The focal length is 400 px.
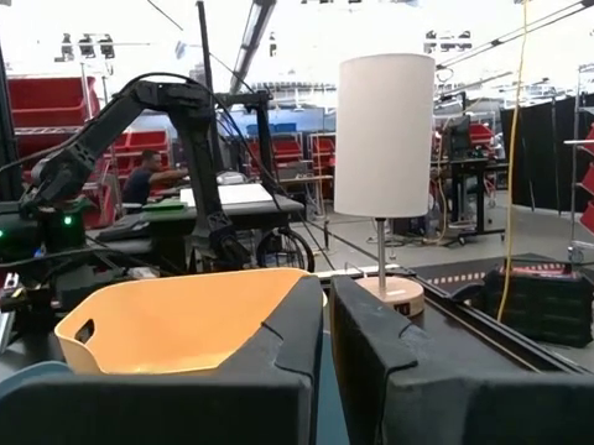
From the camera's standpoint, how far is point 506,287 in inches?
86.12

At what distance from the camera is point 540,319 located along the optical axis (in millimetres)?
2297

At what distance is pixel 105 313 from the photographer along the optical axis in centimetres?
50.8

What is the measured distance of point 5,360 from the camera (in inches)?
23.28

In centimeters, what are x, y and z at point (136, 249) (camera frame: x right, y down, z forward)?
(-45.3, 7.5, 111.5)

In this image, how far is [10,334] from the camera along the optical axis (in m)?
0.659

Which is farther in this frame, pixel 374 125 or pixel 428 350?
pixel 374 125

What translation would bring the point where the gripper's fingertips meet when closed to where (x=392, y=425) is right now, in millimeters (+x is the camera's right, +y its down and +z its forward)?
(7, 10, -51)

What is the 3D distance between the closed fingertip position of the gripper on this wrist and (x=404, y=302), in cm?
60.0

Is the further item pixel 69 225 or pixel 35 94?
pixel 35 94

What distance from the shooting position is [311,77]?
5006 millimetres

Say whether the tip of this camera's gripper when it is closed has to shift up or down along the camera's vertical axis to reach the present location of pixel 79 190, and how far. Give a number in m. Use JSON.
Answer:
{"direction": "up", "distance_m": 0.066}

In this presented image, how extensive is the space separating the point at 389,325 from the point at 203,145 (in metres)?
0.683

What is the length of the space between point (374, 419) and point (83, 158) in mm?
624

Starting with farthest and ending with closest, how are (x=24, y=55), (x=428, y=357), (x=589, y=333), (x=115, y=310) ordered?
(x=24, y=55) > (x=589, y=333) > (x=115, y=310) > (x=428, y=357)

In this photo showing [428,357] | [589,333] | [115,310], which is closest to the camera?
[428,357]

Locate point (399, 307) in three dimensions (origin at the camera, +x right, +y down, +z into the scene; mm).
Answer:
(169, 141, 673)

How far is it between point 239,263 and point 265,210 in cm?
54.1

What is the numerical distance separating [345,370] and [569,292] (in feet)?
8.578

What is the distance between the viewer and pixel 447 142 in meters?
4.738

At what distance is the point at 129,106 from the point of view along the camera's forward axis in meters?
0.625

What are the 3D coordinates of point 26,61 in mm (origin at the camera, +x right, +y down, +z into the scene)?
(-2864, -1710, 4109)

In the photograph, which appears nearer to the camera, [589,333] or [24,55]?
[589,333]

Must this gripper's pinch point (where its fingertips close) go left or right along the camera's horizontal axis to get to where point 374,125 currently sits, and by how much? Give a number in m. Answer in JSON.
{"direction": "right", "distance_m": 0.111}

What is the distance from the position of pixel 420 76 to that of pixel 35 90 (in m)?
2.464

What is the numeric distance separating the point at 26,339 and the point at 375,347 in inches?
30.61

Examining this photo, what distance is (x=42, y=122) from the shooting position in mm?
2281
